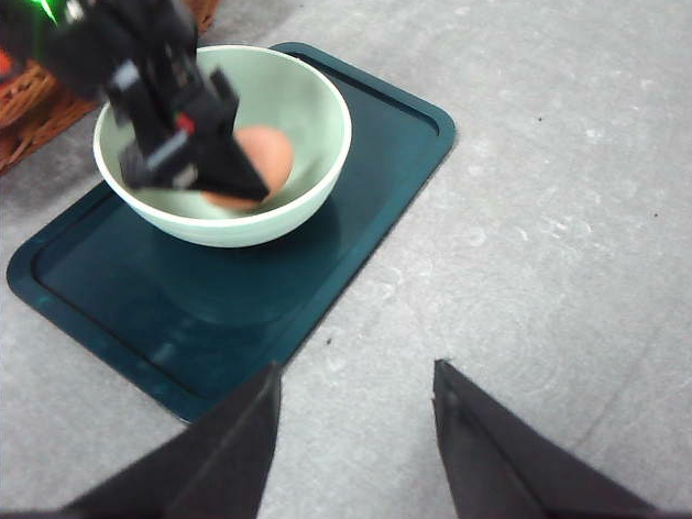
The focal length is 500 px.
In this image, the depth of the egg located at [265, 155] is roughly 27.0 centimeters.
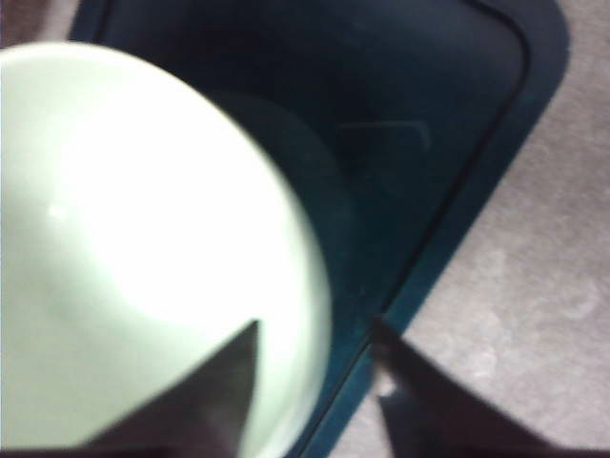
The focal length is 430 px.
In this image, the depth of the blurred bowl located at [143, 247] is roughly 15.5 centimeters.
